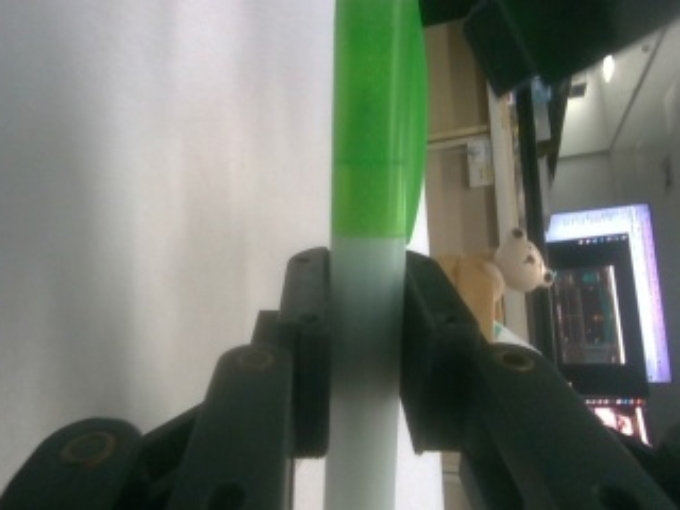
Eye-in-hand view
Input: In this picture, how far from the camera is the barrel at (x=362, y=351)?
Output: 8.3 centimetres
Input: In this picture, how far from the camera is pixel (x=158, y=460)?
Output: 6.1 centimetres
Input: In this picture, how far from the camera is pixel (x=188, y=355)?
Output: 13.6 centimetres
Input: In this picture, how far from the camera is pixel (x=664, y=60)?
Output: 327.7 centimetres
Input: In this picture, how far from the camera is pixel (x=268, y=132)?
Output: 19.2 centimetres
